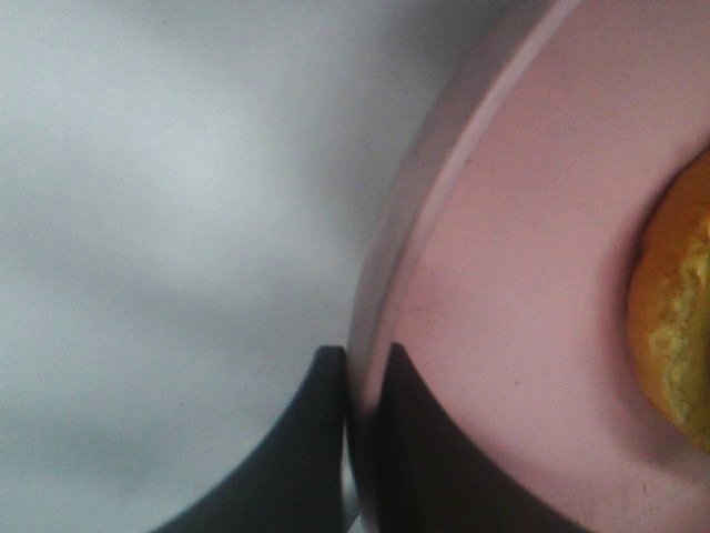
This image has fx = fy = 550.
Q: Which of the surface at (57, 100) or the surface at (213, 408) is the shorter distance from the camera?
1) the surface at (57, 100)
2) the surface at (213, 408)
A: 1)
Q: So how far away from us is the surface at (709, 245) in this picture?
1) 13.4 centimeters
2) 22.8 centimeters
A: 1)
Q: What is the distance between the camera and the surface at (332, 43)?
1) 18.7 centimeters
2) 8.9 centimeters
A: 1)
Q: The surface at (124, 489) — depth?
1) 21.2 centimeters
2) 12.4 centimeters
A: 1)
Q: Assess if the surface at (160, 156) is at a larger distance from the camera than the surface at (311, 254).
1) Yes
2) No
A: 2)
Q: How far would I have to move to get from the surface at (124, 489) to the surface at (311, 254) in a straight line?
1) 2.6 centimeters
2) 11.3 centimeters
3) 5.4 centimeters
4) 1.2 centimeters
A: 2)
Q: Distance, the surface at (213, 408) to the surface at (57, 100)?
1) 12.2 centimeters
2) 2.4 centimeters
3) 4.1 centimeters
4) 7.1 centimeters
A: 1)
